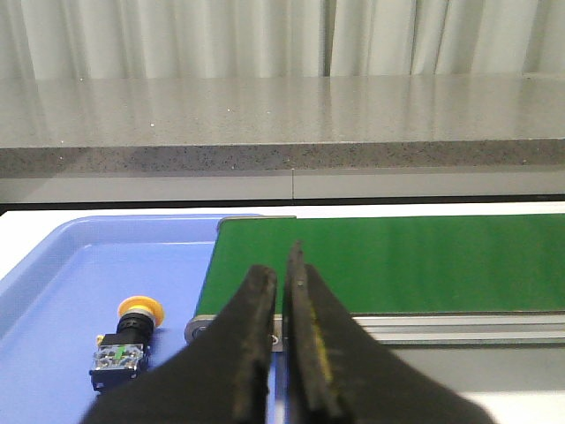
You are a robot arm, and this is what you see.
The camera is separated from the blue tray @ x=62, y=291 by 44.8 centimetres.
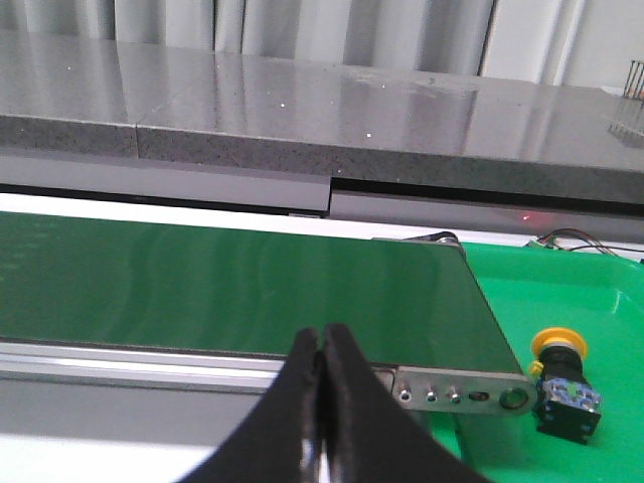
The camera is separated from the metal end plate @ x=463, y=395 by 28.0 centimetres.
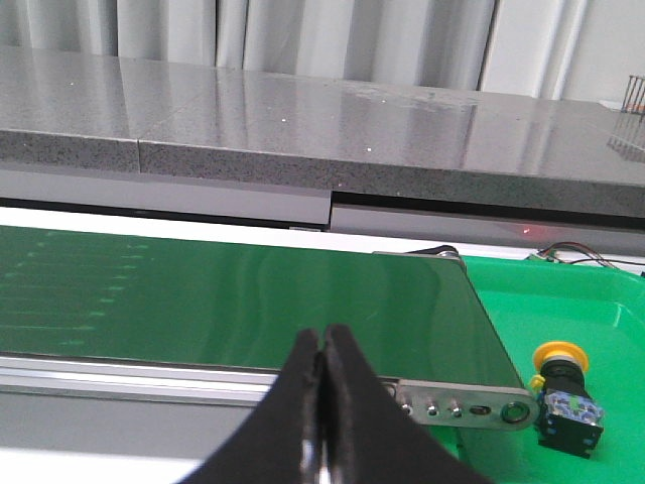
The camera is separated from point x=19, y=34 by 109.1 centimetres.
